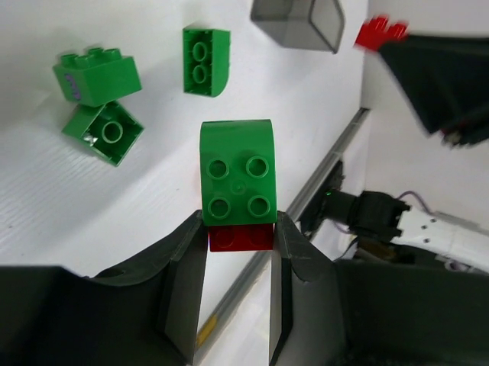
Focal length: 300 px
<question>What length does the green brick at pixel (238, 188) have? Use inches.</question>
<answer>2 inches</answer>
